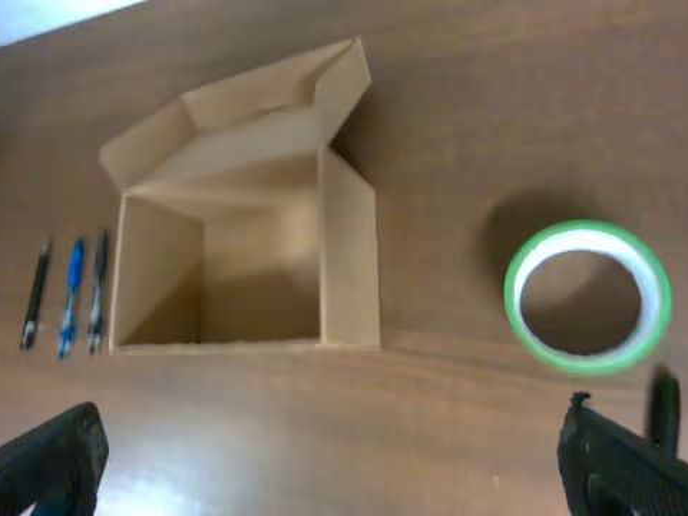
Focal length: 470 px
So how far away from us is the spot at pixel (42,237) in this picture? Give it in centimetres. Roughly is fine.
about 58 centimetres
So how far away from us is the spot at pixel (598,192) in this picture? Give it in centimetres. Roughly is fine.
about 33 centimetres
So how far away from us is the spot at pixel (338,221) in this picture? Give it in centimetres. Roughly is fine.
about 32 centimetres
